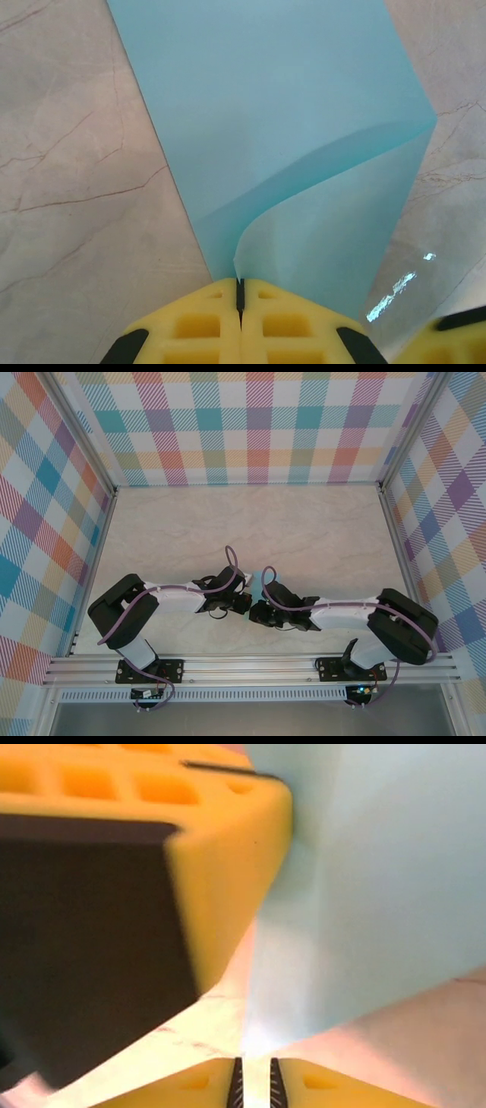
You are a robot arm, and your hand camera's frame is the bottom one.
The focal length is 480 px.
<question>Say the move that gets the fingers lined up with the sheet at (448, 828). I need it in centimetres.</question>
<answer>3.3 centimetres to the right; 4.8 centimetres up</answer>
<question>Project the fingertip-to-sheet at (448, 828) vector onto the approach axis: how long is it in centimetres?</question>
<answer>1.1 centimetres</answer>
